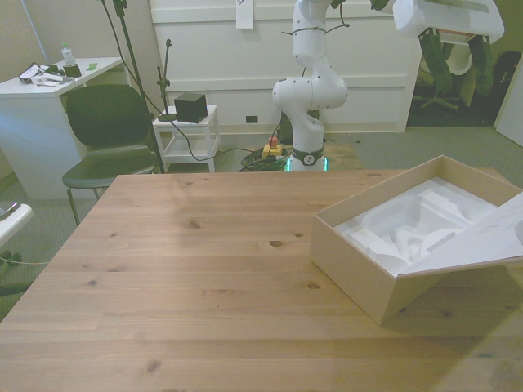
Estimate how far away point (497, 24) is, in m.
0.534
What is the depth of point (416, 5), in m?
0.479
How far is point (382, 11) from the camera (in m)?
0.641
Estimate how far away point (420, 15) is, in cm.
48.1
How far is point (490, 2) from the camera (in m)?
0.541
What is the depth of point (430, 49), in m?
0.501
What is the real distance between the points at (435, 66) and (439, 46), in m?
0.030
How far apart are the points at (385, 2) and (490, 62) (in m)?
0.227
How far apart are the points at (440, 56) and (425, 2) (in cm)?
8.6
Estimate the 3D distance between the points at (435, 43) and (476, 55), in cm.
10.0
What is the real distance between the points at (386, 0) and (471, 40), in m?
0.174
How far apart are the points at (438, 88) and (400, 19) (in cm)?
12.5
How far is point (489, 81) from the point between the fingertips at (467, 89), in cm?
4.2
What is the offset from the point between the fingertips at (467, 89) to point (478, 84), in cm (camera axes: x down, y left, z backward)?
-1.6, -3.4, -2.3
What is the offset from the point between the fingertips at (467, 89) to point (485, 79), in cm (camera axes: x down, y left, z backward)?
-2.0, -3.7, -1.2
